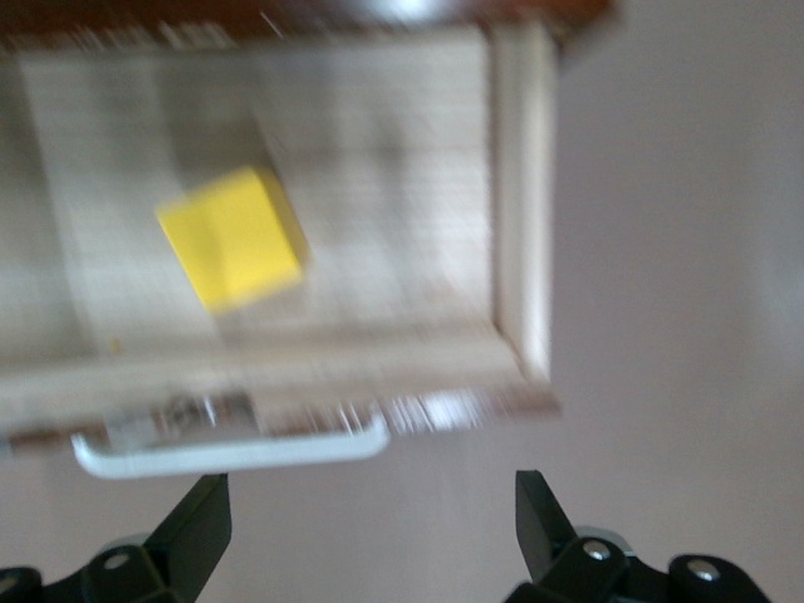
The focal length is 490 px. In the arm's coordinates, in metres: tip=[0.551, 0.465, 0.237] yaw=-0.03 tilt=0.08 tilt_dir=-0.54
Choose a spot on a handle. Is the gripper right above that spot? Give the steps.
Handle: pixel (221, 457)
Going straight down, the gripper lands at: (370, 415)
Gap right in the picture ~ -0.073 m
Gap up in the picture ~ -0.025 m
Picture right, in the arm's axes = (cos(yaw), sin(yaw)) = (cos(-0.03), sin(-0.03)) = (1.000, -0.030)
Picture up, in the arm's axes = (-sin(yaw), cos(yaw)) = (0.030, 1.000)
Move = gap right * picture right + gap up * picture up = -0.073 * (1.000, -0.030) + (-0.025) * (0.030, 1.000) = (-0.074, -0.023) m
Goal = tip + move = (0.551, 0.465) + (-0.074, -0.023) = (0.477, 0.442) m
Length of the move = sqrt((-0.074)**2 + (-0.023)**2) = 0.077 m
Lined up (within 0.02 m)? 0.077 >= 0.02, so no
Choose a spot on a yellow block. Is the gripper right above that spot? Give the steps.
Yellow block: pixel (235, 238)
Going straight down, the gripper lands at: (370, 415)
Gap right in the picture ~ -0.059 m
Gap up in the picture ~ 0.081 m
Picture right, in the arm's axes = (cos(yaw), sin(yaw)) = (cos(-0.03), sin(-0.03)) = (1.000, -0.030)
Picture up, in the arm's axes = (-sin(yaw), cos(yaw)) = (0.030, 1.000)
Move = gap right * picture right + gap up * picture up = -0.059 * (1.000, -0.030) + 0.081 * (0.030, 1.000) = (-0.057, 0.083) m
Goal = tip + move = (0.551, 0.465) + (-0.057, 0.083) = (0.494, 0.548) m
Length of the move = sqrt((-0.057)**2 + 0.083**2) = 0.101 m
Lined up (within 0.02 m)? 0.101 >= 0.02, so no
